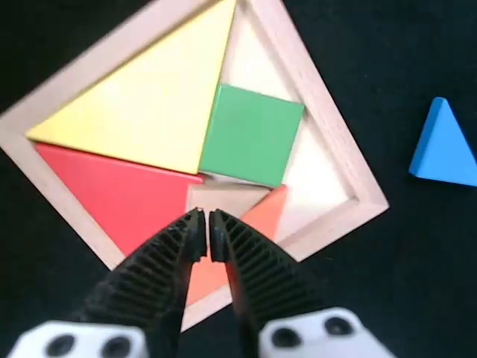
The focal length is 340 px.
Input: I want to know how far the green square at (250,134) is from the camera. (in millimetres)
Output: 141 millimetres
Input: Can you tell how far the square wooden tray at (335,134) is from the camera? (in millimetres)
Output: 145 millimetres
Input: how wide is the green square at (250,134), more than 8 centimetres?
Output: No
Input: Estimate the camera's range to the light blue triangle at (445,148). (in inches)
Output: 5.7 inches
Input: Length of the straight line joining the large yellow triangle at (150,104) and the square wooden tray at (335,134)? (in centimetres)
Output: 7.8 centimetres
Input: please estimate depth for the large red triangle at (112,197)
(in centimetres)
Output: 14.5 centimetres
